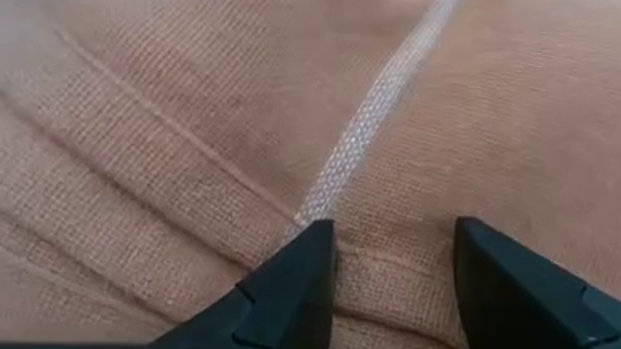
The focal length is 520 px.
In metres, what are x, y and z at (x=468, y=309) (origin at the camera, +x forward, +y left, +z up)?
(0.096, -0.030, -0.025)

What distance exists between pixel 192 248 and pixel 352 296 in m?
0.035

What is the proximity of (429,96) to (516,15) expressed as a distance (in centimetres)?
3.6

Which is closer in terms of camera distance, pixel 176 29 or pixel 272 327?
pixel 272 327

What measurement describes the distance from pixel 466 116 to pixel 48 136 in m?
0.096

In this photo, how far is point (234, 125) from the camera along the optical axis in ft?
0.394

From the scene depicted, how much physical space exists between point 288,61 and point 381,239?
0.049m

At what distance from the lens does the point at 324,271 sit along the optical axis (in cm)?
8.4

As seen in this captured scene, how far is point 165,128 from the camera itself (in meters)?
0.119

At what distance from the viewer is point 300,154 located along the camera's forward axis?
11.9 cm

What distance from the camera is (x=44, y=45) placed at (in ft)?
0.430

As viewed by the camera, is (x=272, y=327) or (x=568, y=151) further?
(x=568, y=151)

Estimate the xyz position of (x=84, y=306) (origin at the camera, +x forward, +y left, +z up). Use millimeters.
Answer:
(109, 45, -27)

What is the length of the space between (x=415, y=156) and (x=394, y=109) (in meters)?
0.013

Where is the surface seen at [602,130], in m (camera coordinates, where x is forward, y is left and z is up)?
(0.115, -0.068, 0.010)

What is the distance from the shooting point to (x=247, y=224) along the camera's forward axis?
0.112 m

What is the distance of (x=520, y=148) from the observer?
11.5 centimetres

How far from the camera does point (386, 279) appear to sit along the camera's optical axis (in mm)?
107

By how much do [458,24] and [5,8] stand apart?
11.9 centimetres

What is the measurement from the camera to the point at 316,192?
0.377 feet
